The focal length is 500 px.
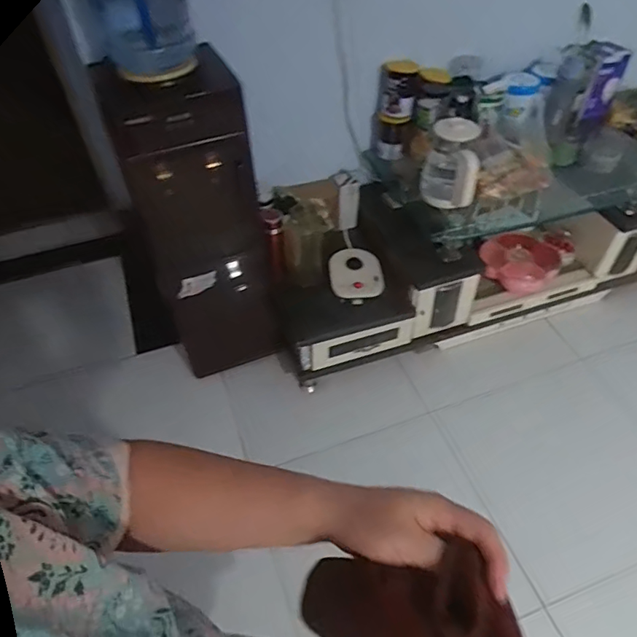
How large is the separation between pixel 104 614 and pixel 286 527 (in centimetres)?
14.3

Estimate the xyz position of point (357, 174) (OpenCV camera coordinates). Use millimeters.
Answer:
(133, -490, 1717)

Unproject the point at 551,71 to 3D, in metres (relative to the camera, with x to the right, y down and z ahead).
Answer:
(0.775, -0.823, 1.677)

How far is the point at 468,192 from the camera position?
137.9 cm

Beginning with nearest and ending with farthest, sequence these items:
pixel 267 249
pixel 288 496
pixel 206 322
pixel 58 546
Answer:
1. pixel 58 546
2. pixel 288 496
3. pixel 267 249
4. pixel 206 322

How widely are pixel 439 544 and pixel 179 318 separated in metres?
1.53

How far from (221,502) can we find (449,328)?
1388mm

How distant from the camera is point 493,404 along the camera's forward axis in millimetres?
1642

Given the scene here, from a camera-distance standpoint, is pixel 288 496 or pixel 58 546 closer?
pixel 58 546

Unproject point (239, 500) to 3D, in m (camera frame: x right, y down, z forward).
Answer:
(-0.061, 0.141, 0.392)

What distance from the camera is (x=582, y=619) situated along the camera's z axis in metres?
1.25

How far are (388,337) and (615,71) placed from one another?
115.2 cm

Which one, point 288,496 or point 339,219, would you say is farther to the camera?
point 339,219

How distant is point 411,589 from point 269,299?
136.8cm

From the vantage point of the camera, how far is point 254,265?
1592mm

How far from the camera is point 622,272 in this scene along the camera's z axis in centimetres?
178.4

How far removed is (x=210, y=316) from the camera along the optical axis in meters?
1.73

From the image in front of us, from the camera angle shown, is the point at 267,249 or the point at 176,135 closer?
the point at 176,135

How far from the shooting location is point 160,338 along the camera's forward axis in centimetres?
182.3

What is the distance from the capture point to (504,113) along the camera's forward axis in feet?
5.02

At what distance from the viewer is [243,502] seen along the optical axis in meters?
0.39

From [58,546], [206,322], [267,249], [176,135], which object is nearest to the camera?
[58,546]

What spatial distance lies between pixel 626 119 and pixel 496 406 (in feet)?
3.65
